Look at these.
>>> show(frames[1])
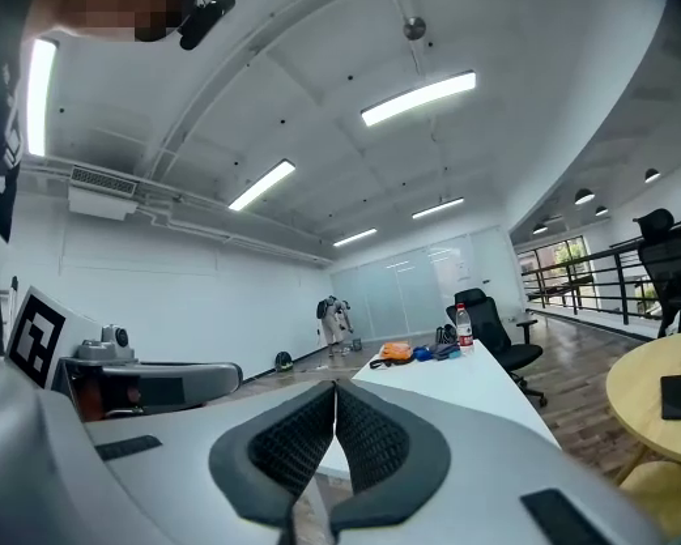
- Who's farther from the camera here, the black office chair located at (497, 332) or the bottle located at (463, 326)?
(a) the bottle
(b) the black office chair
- b
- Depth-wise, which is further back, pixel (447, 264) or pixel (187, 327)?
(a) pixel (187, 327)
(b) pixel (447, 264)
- b
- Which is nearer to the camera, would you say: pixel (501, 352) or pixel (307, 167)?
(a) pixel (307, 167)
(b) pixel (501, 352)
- b
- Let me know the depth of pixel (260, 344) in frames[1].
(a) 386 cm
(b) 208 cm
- a
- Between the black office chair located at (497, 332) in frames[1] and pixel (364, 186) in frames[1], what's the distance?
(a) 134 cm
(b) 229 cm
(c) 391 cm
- c
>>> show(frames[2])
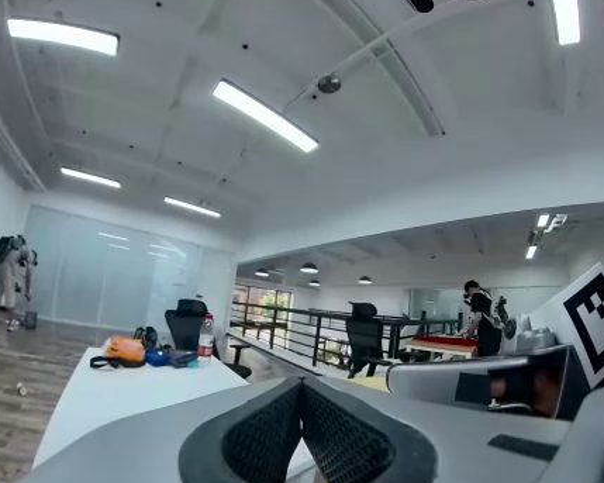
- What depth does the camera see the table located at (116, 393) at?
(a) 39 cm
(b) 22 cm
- a
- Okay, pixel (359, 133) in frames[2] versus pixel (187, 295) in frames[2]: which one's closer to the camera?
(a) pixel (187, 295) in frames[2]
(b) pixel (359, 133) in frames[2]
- b
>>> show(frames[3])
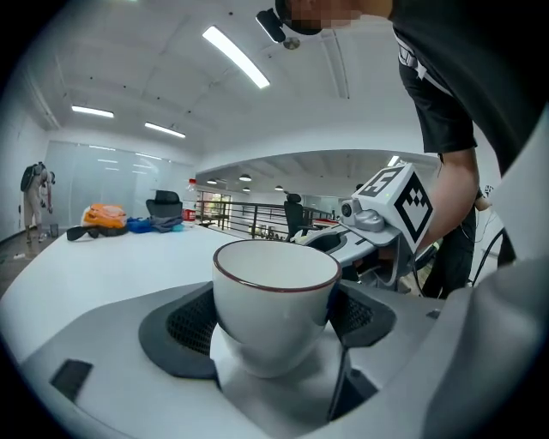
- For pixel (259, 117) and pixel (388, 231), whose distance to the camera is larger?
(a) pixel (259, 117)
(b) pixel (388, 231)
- a
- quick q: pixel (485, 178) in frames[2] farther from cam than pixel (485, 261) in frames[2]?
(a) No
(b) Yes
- a
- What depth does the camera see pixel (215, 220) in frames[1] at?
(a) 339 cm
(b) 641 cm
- a
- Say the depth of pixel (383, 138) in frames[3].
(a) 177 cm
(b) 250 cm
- a
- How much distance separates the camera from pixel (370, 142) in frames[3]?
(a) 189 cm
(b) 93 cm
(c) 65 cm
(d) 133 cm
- a
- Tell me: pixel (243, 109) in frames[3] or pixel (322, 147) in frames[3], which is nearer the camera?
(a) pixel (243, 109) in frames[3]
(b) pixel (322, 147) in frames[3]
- b
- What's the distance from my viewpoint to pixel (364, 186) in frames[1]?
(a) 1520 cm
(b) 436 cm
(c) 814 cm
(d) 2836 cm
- b
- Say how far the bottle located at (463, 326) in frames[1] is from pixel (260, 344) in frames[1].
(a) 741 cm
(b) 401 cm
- b
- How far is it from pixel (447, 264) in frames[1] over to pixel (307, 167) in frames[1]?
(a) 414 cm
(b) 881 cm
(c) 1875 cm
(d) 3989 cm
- a
